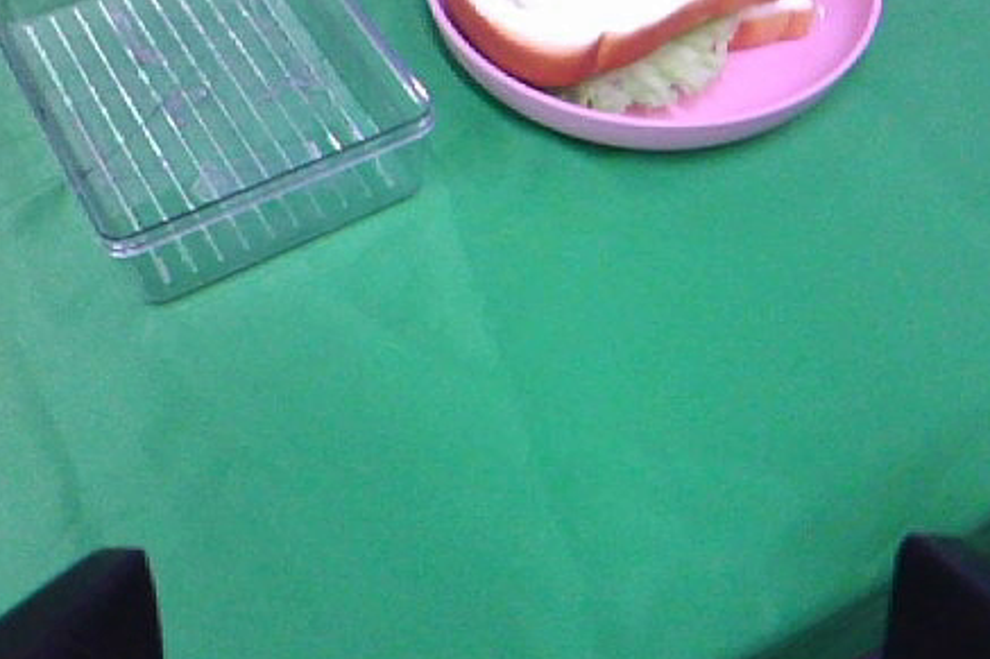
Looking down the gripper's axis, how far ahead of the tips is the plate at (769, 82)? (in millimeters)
411
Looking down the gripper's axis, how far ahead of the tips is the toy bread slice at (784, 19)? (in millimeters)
425
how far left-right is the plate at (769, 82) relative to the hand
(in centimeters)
right: 11.8
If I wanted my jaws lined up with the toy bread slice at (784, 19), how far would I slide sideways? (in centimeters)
right: 12.6
